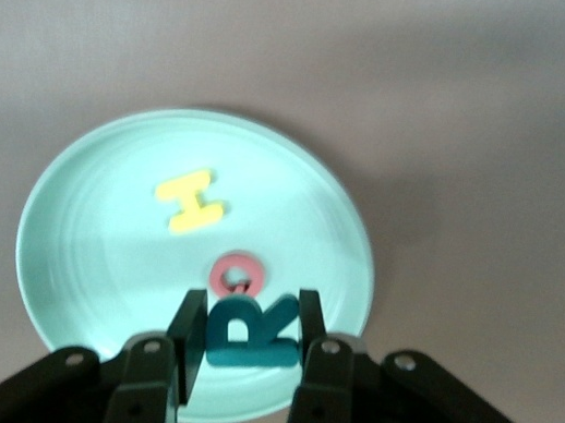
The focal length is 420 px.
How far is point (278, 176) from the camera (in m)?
0.237
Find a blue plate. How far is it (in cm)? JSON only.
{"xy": [106, 270], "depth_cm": 25.8}
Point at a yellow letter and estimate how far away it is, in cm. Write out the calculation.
Location: (185, 188)
Edges: (180, 177), (199, 227)
Span in the image = √((199 - 180)² + (227 - 177)²) = 53 px
Real span ≈ 3.1 cm
Distance = focal length × real span / span in the image = 420 × 3.1 / 53 = 24.6 cm
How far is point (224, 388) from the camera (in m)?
0.272
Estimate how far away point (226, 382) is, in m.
0.274
